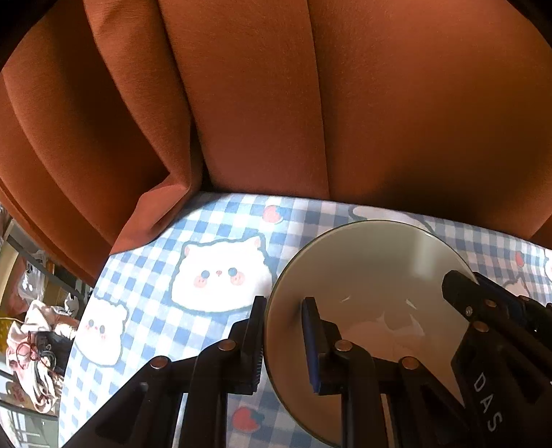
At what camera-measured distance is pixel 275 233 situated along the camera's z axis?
0.230 metres

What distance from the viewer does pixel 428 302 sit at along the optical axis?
11.2 centimetres

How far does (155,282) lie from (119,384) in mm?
120

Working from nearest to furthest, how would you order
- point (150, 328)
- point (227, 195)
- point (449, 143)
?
1. point (449, 143)
2. point (150, 328)
3. point (227, 195)

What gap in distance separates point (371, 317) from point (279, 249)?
114mm

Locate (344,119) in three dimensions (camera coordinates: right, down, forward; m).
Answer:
(0.055, -0.087, 0.163)

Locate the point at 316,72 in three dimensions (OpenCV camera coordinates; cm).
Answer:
(2.7, -10.7, 12.9)

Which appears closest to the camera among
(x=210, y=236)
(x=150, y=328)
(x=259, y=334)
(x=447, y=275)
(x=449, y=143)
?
(x=259, y=334)

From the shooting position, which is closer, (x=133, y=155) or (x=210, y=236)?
(x=210, y=236)

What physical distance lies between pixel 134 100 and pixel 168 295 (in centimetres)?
17.8

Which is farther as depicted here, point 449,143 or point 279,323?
point 449,143

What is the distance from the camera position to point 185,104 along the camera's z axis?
0.480 ft

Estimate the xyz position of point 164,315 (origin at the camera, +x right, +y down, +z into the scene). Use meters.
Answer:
(-0.108, 0.085, 0.182)

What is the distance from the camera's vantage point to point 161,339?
167mm

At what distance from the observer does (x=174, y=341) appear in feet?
0.542

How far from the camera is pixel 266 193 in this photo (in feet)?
0.836

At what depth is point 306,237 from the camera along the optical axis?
223 millimetres

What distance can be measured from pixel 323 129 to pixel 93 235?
38.5cm

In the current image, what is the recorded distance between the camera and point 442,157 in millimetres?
161

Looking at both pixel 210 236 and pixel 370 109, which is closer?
pixel 370 109

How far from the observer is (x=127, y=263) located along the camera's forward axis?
224mm

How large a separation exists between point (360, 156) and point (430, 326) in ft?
0.509

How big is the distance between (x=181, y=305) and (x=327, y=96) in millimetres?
220
